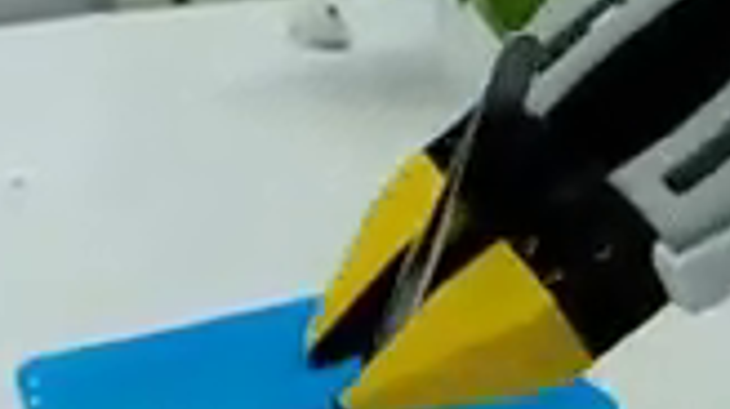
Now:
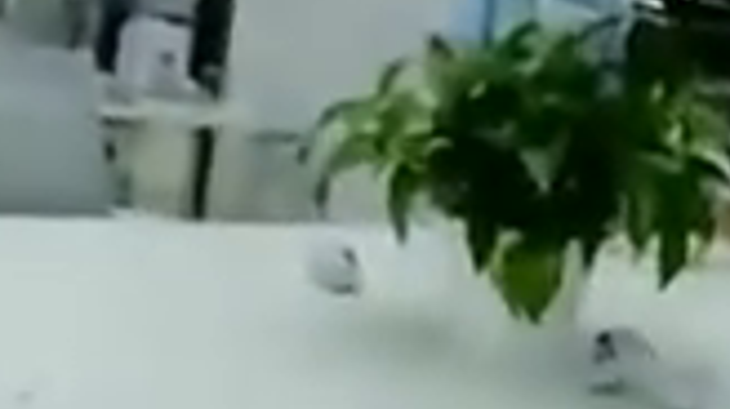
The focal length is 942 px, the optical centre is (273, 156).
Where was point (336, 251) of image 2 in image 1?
[319, 10]
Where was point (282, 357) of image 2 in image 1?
[276, 114]
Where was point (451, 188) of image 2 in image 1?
out of view
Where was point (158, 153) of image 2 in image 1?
out of view
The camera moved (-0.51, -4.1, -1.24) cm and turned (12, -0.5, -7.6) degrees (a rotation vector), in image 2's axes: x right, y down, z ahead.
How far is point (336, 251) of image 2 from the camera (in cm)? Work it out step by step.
In image 1: (319, 10)
Lens distortion: small
Without the rotation = (319, 10) rotated by (-12, 0.5, 7.6) degrees = (332, 216)
Disparity in y = 216 - 251 = -35 px
Pixels from centre = 216 - 156 = 60 px
Depth = (focal length * move down - pixels from centre * move ahead) / disparity = (942 * (-4.1) - 60 * (-1.24)) / (-35) = (-3862.2 - (-74.4)) / (-35) = -3787.8 / (-35) = 108.2 cm
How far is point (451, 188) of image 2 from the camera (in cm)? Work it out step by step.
In image 1: out of view, so can't triangulate
Depth by eye ≈ 79.9 cm
